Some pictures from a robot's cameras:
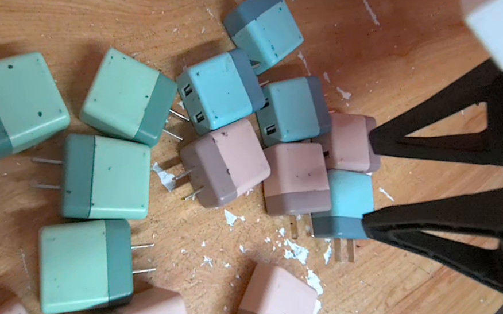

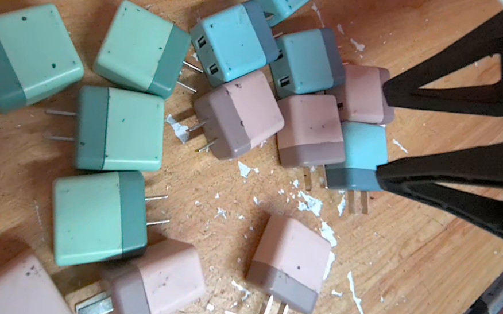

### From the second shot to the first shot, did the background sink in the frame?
Yes

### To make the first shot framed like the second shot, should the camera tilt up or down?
Down

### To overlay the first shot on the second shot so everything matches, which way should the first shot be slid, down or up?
Up

